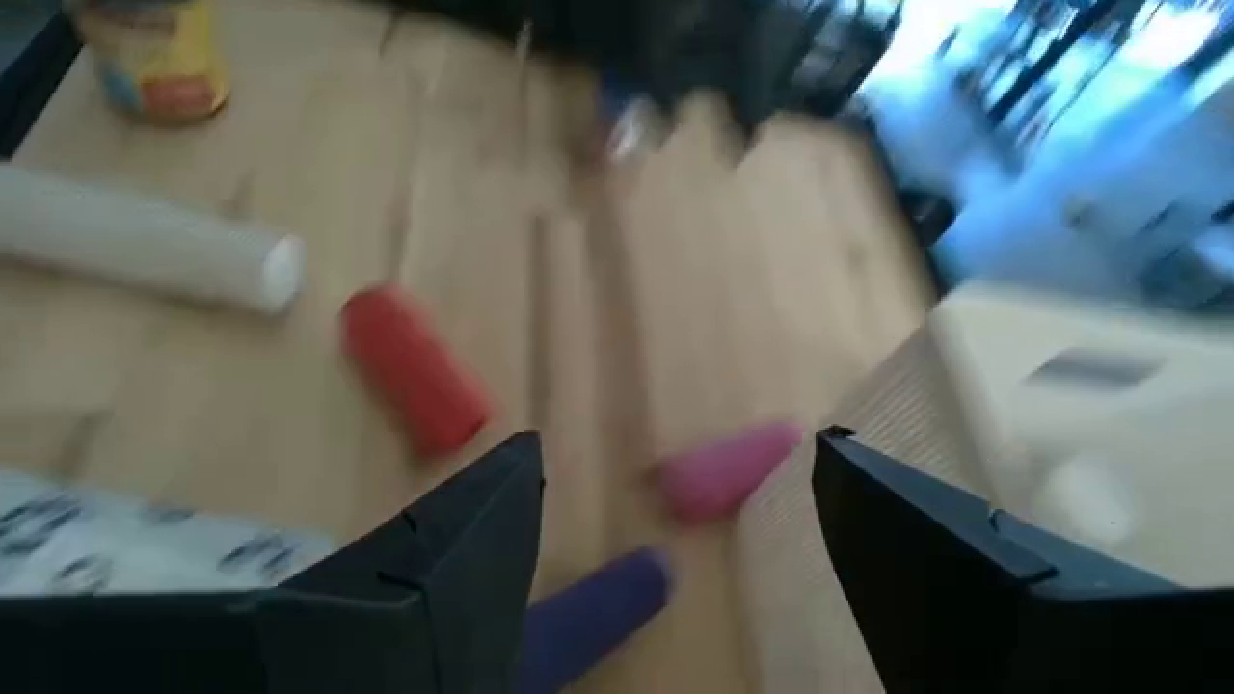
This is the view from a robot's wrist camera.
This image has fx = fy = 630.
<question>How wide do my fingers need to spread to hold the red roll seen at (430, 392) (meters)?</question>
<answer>around 0.045 m</answer>
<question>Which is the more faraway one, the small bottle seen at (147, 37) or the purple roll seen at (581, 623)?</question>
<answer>the small bottle</answer>
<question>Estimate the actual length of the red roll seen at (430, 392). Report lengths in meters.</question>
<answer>around 0.109 m</answer>
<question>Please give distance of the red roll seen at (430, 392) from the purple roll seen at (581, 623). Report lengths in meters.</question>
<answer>around 0.147 m</answer>
